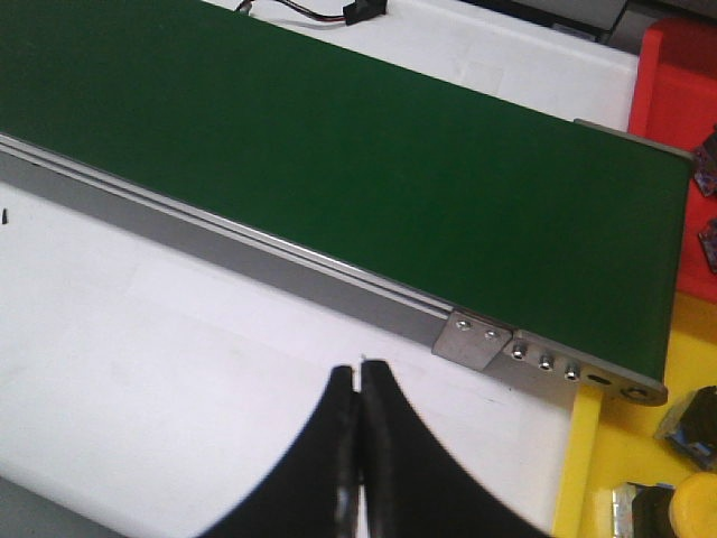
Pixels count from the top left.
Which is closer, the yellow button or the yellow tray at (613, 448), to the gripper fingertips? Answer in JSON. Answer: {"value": "yellow button"}
